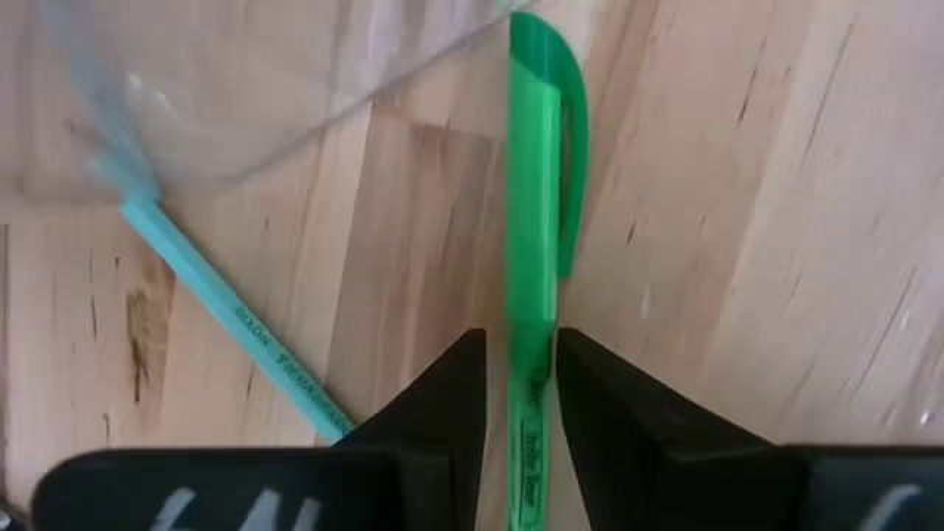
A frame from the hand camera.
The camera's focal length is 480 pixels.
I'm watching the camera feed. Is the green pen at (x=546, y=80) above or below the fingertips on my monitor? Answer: above
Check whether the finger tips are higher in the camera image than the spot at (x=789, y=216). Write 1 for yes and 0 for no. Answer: 0
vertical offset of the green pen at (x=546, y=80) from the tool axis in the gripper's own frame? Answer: up 2.2 inches
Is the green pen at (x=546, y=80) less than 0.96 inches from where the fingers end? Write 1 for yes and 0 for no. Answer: 0
